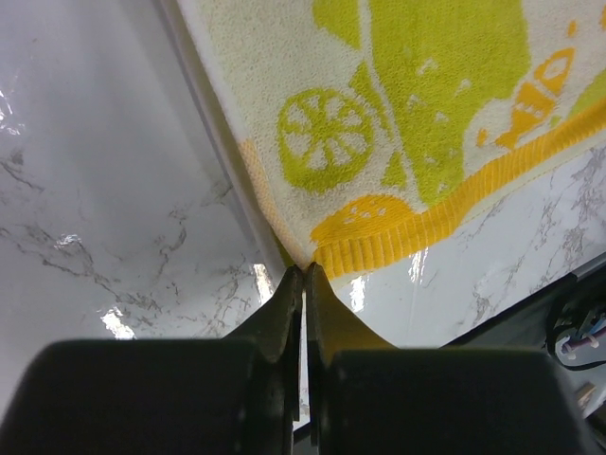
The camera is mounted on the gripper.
### How far is the spot at pixel (291,344) from me, looking through this camera, in cm?
7.9 cm

### the spot at pixel (128,301) further from lens than the spot at pixel (61,154)
True or false?
True

### How far is the spot at pixel (224,117) located from the spot at pixel (61,154), in cm?
4.6 cm

### Out of the spot at pixel (147,94) and the spot at pixel (112,348), which one is the farther away?
The spot at pixel (147,94)

